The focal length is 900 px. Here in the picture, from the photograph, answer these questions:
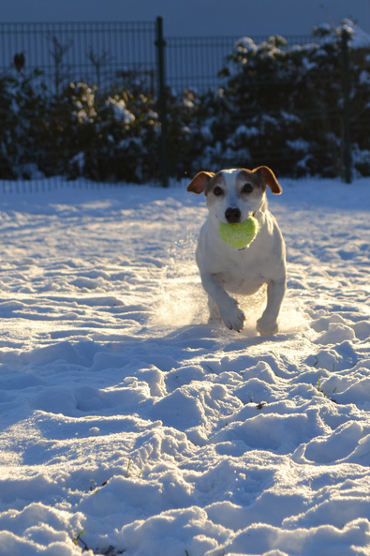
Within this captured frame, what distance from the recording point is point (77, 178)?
12.7 m

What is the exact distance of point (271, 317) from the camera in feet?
16.6

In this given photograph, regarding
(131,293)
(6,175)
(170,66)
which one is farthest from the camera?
(170,66)

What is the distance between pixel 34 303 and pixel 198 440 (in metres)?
2.67

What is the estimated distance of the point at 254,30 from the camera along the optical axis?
66.9 feet

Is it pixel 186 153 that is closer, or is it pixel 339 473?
pixel 339 473

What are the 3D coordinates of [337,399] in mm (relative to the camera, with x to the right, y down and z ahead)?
(661, 526, 3913)

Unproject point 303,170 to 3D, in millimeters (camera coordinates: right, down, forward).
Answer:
(1793, -1624, 13484)

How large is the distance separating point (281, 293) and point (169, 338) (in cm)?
69

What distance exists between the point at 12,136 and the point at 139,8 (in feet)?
26.5

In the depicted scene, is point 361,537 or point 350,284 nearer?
point 361,537

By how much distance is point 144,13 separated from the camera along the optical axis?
1938 cm

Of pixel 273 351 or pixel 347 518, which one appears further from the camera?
pixel 273 351

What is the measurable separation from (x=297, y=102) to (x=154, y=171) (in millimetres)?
2577

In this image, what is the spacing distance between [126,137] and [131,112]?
0.38 m

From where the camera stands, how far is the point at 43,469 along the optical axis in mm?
3273

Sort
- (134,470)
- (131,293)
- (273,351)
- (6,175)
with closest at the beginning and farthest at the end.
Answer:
(134,470), (273,351), (131,293), (6,175)

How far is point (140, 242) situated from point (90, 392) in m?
4.57

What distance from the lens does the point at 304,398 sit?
3.93 m

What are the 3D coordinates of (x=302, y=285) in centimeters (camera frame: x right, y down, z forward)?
(83, 5, 642)

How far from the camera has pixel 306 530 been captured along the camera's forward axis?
276cm

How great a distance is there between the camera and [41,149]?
12.6 meters

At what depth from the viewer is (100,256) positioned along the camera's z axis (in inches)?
308
